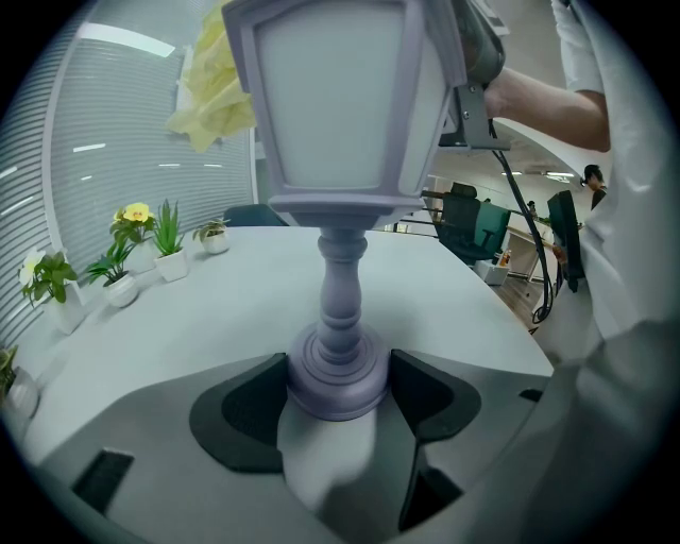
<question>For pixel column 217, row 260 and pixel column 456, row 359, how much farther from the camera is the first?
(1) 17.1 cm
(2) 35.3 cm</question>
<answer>1</answer>
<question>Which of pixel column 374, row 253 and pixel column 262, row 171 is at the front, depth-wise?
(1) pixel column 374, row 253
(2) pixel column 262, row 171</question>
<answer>1</answer>
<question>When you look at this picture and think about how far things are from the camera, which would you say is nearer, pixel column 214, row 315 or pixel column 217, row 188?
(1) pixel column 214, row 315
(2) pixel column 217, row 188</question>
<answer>1</answer>
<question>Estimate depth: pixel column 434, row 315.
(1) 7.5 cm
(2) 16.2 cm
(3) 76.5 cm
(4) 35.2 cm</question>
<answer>2</answer>
